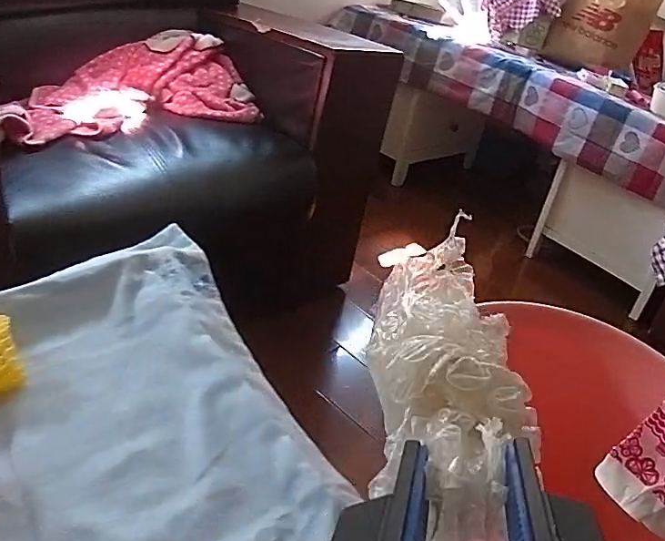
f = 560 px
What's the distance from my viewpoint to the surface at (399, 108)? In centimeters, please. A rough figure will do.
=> Roughly 175cm.
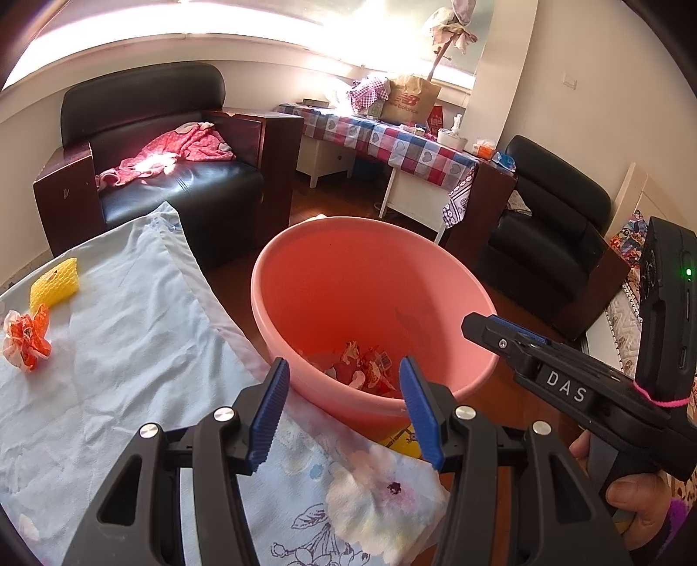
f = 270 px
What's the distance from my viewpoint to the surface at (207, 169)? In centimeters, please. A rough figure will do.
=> Roughly 76cm.
